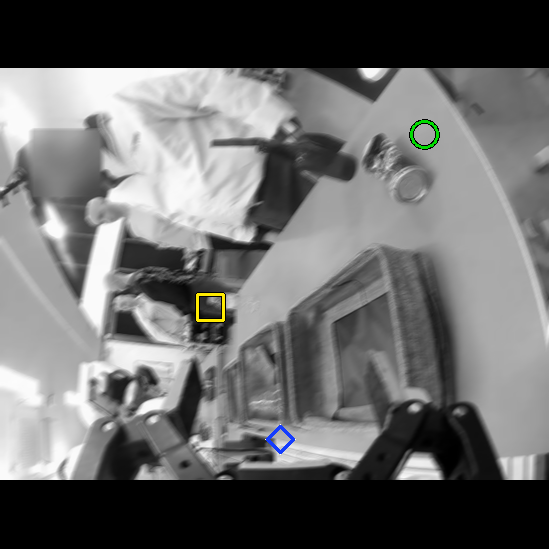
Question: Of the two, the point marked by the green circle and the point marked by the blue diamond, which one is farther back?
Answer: The point marked by the blue diamond.

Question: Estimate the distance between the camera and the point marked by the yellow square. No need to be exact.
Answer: 2.51 metres.

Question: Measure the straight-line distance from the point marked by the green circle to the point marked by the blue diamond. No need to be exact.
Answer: 0.78 metres.

